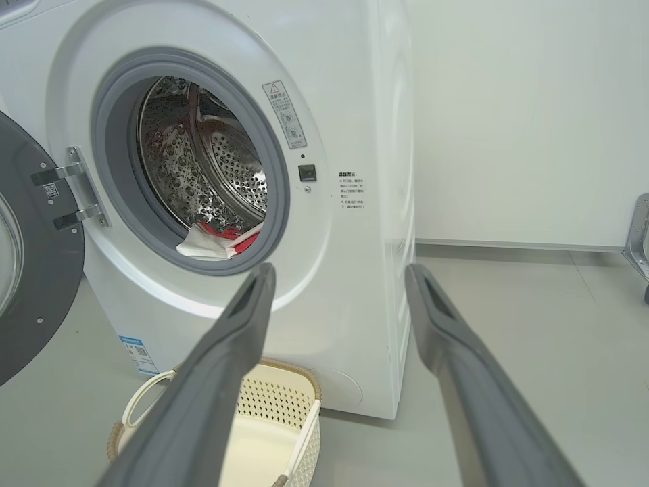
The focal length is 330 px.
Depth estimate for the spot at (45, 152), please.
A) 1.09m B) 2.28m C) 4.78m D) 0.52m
D
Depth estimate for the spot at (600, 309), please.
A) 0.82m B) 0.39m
A
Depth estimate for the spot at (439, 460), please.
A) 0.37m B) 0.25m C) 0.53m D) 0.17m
C
